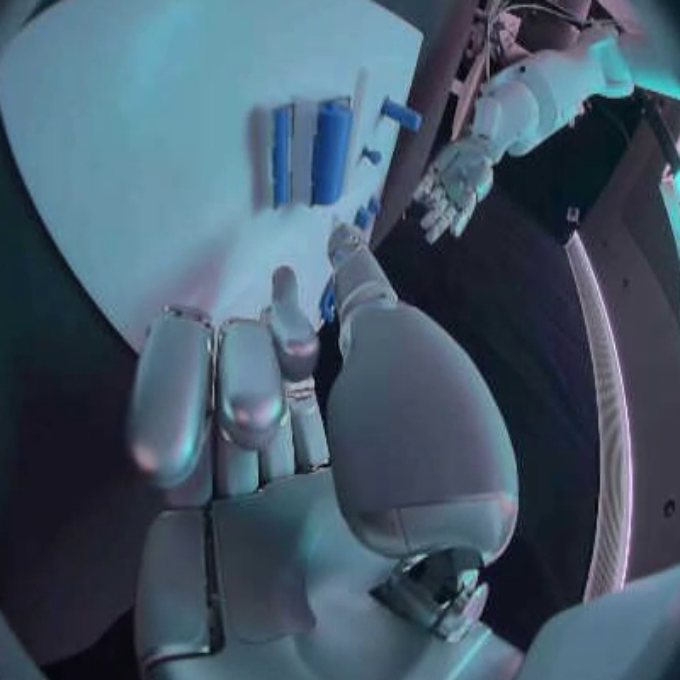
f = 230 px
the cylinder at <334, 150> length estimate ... 6 cm
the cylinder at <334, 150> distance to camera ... 14 cm
